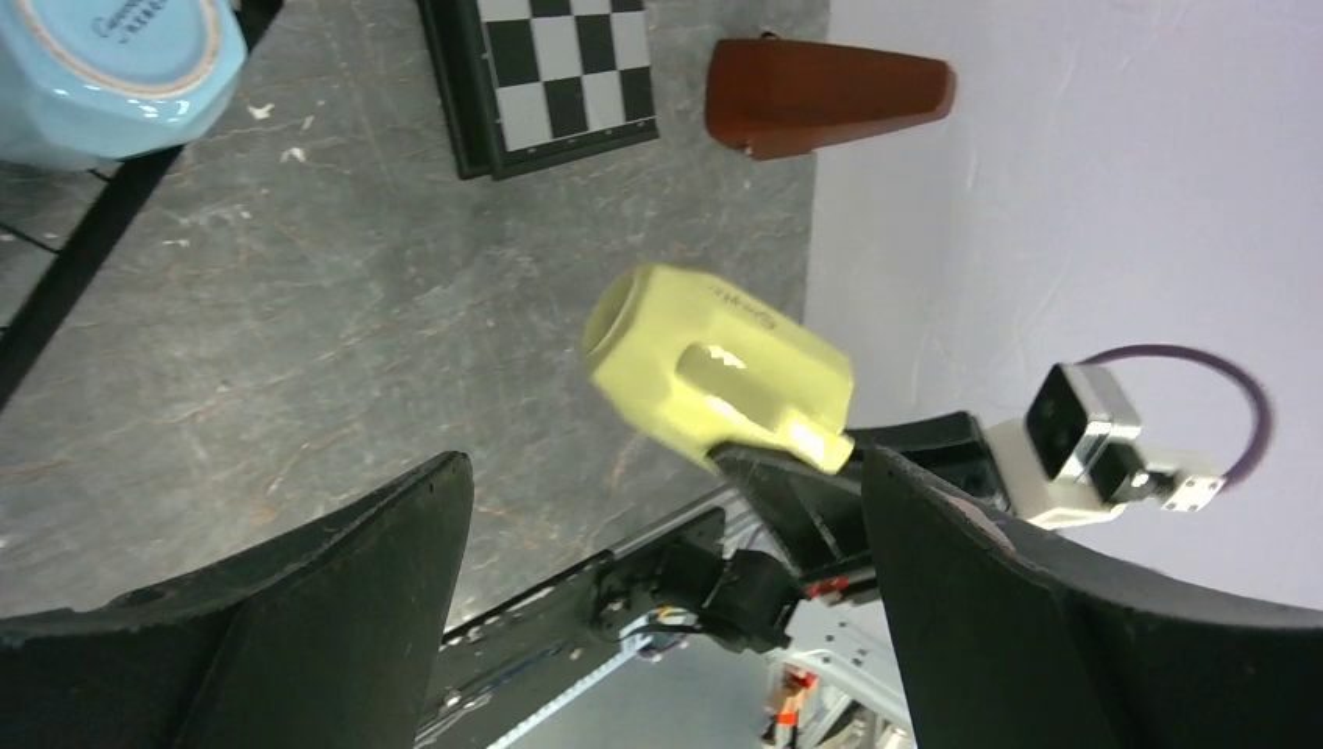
Of the statements the yellow cup located at 713,373 is nearer or the light blue cup located at 117,66 is nearer, regarding closeness to the lens, which one holds? The light blue cup is nearer
Turn this picture upside down. Is the yellow cup located at 713,373 then on the right or left of the light blue cup located at 117,66? Left
Starting from the middle of the photo, should the arm slide left or right to touch the light blue cup located at 117,66? Left
